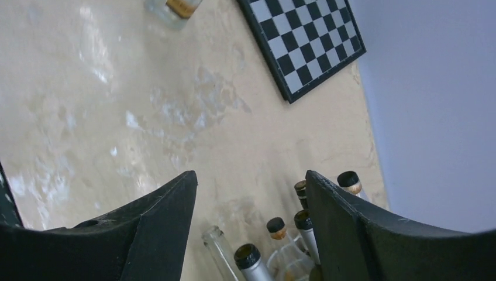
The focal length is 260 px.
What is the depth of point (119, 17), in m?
0.35
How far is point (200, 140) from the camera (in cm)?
40.3
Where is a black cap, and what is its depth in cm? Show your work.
Pixel: (247, 254)
Endpoints: (235, 261), (258, 250)
Apparent size = sqrt((258 - 235)^2 + (261 - 250)^2) = 25 px
Physical size: about 2.7 cm
Depth = focal length * physical size / apparent size = 260 * 2.7 / 25 = 28.1 cm
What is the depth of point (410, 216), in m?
0.68
